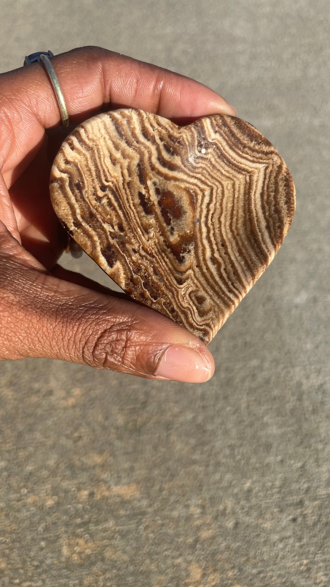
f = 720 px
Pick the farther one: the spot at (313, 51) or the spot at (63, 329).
The spot at (313, 51).
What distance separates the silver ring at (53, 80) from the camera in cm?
I'd say 21.1 centimeters.
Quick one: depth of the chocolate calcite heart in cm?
19.3 centimeters, roughly.
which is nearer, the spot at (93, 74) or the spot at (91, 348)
That would be the spot at (91, 348).
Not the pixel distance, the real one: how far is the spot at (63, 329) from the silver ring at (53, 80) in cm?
7.9 centimeters
